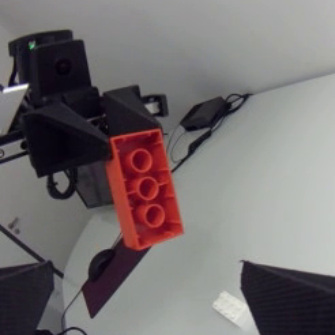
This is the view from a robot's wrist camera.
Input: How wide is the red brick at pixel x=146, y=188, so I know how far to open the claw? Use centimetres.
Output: 3.6
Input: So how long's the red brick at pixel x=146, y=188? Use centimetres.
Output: 6.5
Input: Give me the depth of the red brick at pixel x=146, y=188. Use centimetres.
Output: 18.2
